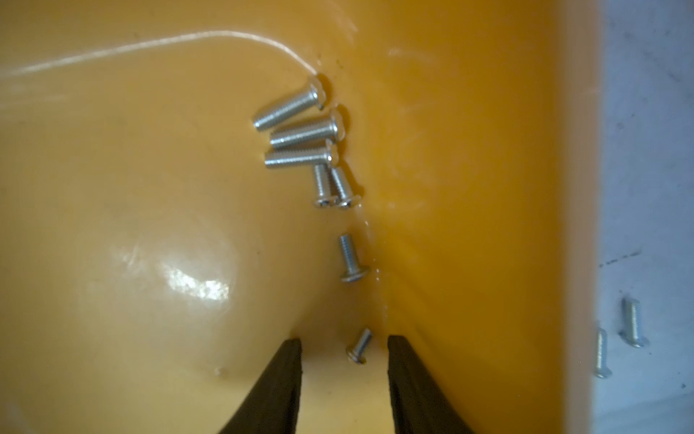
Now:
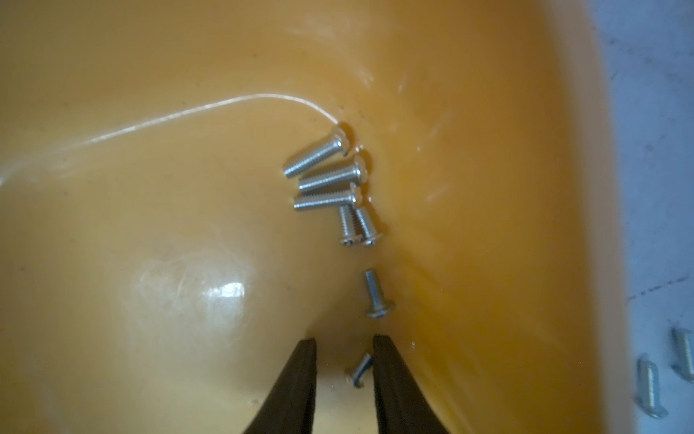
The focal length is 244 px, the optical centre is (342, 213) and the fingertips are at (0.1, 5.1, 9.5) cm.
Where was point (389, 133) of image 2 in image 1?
[370, 91]
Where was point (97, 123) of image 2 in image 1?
[28, 50]
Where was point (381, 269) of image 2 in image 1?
[357, 233]
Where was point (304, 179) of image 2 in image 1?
[276, 133]
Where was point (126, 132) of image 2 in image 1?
[65, 64]
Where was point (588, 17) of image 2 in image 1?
out of view
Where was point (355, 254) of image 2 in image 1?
[330, 216]
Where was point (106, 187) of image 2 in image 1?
[46, 135]
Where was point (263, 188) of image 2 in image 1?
[232, 144]
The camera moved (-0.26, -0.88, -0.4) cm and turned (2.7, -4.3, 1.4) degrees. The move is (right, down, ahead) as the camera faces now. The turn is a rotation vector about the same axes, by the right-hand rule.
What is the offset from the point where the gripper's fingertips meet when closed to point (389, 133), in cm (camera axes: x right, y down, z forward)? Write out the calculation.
Same point in image 1: (370, 91)
Lens distortion: small
Without the rotation = (370, 91) rotated by (-2.7, 4.3, -1.4) degrees = (385, 103)
Shift in y = 103 − 133 = -30 px
Pixels from centre = 103 − 213 = -110 px
Depth = (focal length × move down − pixels from centre × move ahead) ÷ shift = (244 × (-0.88) − (-110) × (-0.4)) ÷ (-30) = (-214.72 − 44) ÷ (-30) = -258.72 ÷ (-30) = 8.6 cm
Right of the camera ≈ 1.7 cm
Down from the camera ≈ -2.6 cm
Offset = (right, down, depth) − fingertips = (1.7, -2.6, 8.6) − (0.1, 5.1, 9.5) = (1.6, -7.7, -0.9) cm
Between the fingers? no
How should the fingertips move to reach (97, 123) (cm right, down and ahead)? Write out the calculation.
Same point in image 1: (28, 50)
Lens distortion: small
Without the rotation = (28, 50) rotated by (-2.7, 4.3, -1.4) degrees = (77, 85)
Shift in y = 85 − 123 = -38 px
Pixels from centre = 85 − 213 = -128 px
Depth = (focal length × move down − pixels from centre × move ahead) ÷ shift = (244 × (-0.88) − (-128) × (-0.4)) ÷ (-38) = (-214.72 − 51.2) ÷ (-38) = -265.92 ÷ (-38) = 7.0 cm
Right of the camera ≈ -7.1 cm
Down from the camera ≈ -2.4 cm
Offset = (right, down, depth) − fingertips = (-7.1, -2.4, 7.0) − (0.1, 5.1, 9.5) = (-7.2, -7.5, -2.5) cm
Between the fingers? no
